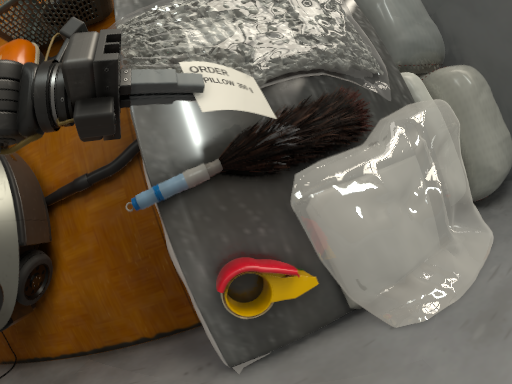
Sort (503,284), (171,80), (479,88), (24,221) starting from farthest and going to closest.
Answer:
(479,88) → (24,221) → (503,284) → (171,80)

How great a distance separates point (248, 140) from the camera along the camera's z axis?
37.7 centimetres

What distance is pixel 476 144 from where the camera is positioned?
505 millimetres

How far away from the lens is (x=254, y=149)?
0.373m

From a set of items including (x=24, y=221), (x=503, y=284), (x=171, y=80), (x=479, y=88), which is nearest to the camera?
(x=171, y=80)

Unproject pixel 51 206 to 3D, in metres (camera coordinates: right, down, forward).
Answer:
(-0.609, 0.043, 0.560)

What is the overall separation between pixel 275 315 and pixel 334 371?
5.67 inches

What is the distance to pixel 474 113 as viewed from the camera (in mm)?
487

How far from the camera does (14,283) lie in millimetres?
349

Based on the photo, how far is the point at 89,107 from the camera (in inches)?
6.44

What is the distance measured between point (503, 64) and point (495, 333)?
85.0 cm

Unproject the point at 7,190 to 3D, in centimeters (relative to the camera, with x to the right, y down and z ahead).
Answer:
(-58.0, -0.4, 36.9)

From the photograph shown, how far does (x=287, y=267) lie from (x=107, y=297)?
0.551 meters

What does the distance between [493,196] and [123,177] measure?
45.59 inches

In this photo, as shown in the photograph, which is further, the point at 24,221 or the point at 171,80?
the point at 24,221

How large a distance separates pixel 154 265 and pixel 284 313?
384 millimetres

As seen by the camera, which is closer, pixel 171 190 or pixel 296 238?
pixel 171 190

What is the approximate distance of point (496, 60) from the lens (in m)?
0.467

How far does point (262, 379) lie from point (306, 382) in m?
0.078

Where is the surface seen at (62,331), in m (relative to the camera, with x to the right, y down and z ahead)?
(-0.608, 0.438, 0.520)

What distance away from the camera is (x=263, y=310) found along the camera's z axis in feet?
1.095

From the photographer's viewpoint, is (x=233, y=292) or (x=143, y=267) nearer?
(x=233, y=292)

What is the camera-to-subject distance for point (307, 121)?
1.279ft
